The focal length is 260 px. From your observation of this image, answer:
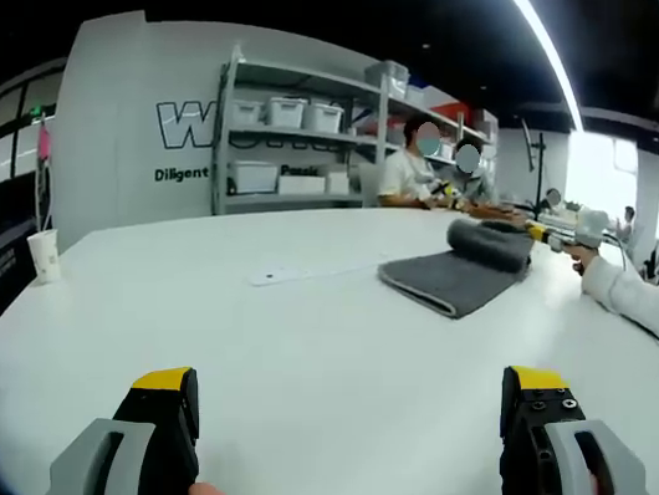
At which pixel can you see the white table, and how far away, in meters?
(317,343), 0.231 meters

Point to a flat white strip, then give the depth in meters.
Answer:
(299, 272), 0.399 meters

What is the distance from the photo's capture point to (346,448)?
124mm

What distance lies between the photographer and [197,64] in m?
1.836

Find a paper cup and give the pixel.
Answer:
(41, 259)

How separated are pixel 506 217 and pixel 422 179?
0.603 metres

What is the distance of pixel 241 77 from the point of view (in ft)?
6.332

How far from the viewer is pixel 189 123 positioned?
6.609ft

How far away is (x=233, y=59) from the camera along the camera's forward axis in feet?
5.016

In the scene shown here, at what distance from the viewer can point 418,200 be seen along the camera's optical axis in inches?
55.20

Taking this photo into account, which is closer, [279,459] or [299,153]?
[279,459]

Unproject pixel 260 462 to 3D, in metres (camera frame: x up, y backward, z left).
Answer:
(-0.121, -0.110, 0.042)

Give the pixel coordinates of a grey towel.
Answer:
(448,281)

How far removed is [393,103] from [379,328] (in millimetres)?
2964

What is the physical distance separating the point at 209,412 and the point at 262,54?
9.855ft

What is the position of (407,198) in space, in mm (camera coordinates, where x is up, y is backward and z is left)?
(285, -1452, -443)

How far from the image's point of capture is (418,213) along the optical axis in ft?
3.897

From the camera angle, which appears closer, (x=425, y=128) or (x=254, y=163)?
(x=425, y=128)

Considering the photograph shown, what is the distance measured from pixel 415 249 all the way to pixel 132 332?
532 millimetres

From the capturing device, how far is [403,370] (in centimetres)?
19.5

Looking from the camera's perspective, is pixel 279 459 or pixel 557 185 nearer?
pixel 279 459
